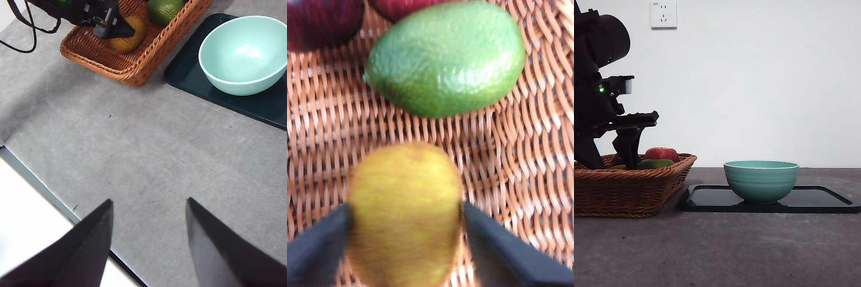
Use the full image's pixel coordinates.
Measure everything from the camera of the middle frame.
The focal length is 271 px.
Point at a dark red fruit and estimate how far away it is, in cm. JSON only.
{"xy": [301, 20], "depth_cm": 13.3}
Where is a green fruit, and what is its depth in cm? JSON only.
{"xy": [447, 57], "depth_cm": 12.7}
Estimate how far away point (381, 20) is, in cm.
18.1
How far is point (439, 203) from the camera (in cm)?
11.7
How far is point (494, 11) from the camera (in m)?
0.13
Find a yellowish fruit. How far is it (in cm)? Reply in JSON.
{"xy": [405, 209], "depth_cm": 11.6}
